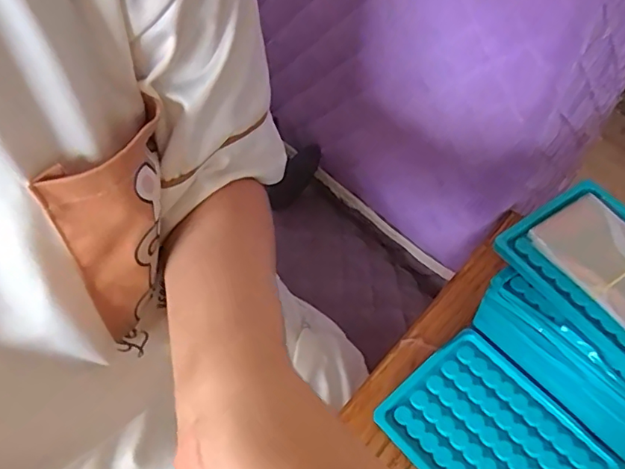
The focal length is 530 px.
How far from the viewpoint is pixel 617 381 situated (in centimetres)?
29.4

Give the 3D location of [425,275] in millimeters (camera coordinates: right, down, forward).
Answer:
(118, 42, 545)

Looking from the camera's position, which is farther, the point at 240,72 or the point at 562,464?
the point at 562,464

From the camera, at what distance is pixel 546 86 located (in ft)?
1.21

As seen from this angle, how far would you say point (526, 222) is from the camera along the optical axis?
34.3 cm

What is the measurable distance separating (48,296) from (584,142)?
47.5 centimetres

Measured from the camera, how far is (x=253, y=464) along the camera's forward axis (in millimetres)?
154

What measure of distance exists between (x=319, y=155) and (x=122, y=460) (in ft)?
1.19

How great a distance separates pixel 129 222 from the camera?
0.26 metres

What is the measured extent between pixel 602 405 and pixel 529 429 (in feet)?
0.16

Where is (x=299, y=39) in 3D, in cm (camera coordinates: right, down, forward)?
(-1.2, -18.8, 51.2)

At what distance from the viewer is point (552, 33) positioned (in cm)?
34.0

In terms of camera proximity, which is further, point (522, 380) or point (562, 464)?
point (522, 380)

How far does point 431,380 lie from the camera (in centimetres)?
35.6

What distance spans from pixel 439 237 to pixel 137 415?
31.1cm

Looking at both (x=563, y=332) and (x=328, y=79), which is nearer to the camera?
(x=563, y=332)

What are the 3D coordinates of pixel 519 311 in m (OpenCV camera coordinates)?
(0.132, 0.049, 0.329)

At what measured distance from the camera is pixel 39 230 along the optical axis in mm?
231

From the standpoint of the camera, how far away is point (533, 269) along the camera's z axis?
32.6 cm

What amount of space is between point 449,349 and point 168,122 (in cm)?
24.0

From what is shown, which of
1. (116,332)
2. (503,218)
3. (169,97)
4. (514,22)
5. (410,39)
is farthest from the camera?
(503,218)

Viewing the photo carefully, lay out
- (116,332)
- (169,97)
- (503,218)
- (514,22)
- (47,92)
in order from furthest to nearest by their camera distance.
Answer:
(503,218), (514,22), (116,332), (169,97), (47,92)

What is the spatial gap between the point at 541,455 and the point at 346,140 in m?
0.34
